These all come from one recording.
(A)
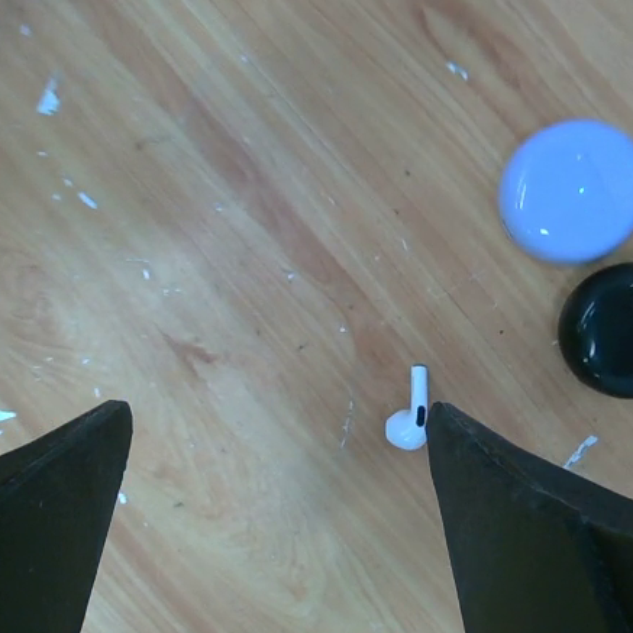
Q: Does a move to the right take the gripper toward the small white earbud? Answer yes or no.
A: Yes
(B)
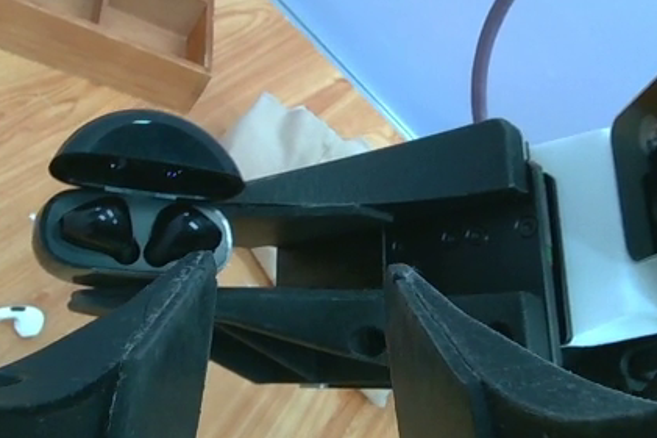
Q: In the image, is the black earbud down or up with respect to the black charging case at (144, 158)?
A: Down
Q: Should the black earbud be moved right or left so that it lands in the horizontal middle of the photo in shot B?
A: Right
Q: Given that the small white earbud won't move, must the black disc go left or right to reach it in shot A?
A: Left
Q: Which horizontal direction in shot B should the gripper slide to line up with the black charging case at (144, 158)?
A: Left
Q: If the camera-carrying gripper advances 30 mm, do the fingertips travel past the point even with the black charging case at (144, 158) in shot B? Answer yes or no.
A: Yes
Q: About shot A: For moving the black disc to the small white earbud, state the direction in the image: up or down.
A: Down
